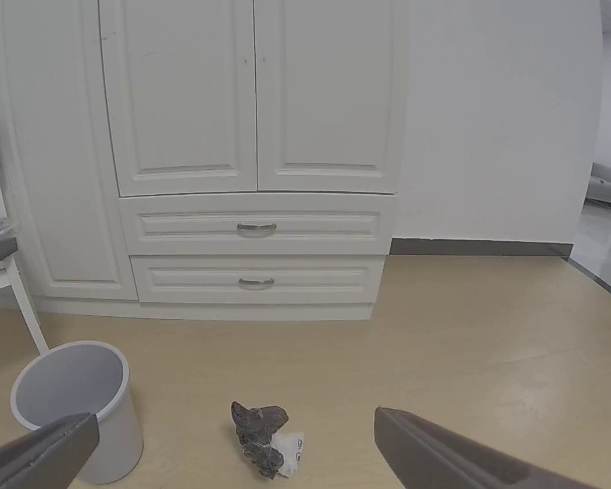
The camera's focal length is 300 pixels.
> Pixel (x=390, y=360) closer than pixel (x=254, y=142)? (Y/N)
N
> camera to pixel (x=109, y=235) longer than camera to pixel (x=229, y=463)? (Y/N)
Y
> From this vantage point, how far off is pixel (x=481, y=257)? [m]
1.660m
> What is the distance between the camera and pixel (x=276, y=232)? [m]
0.850m
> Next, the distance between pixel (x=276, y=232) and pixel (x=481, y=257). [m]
1.354m
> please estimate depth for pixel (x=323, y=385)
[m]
0.768m
